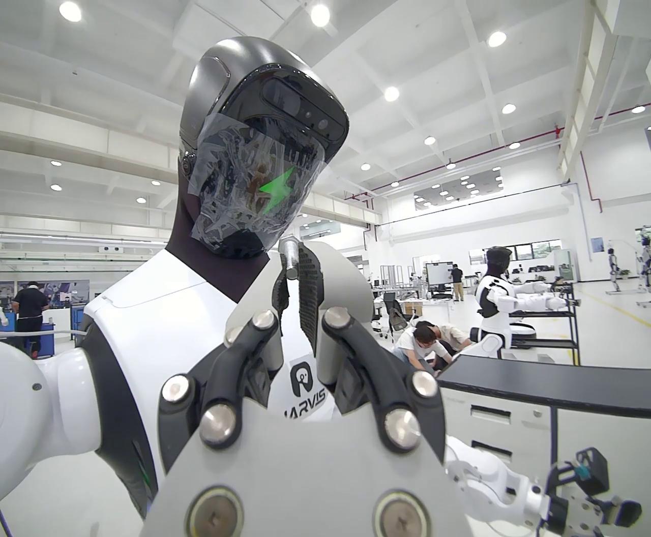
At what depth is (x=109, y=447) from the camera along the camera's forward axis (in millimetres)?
191

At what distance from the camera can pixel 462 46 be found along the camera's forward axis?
2866 millimetres

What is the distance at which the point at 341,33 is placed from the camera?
9.063ft

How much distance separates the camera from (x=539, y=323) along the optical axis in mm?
3143

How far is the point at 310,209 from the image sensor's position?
637.2 cm

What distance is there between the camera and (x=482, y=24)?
2.591 metres

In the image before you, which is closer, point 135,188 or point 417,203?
point 135,188

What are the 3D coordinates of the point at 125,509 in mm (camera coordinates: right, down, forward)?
(-1187, 1571, 1354)

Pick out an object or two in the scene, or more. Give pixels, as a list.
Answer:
- small metal bolt (290, 259)

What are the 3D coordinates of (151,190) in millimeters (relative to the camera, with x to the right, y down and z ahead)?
(-3322, -1366, 4865)

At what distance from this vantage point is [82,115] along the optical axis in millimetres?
3338

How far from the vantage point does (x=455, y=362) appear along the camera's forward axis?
1074 mm

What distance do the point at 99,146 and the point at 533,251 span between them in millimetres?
8360

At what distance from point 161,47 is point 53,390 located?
396.0cm

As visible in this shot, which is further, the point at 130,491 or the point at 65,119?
the point at 65,119

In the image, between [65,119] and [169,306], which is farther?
[65,119]

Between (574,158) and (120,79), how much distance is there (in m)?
7.589

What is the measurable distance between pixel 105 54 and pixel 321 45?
8.545 feet
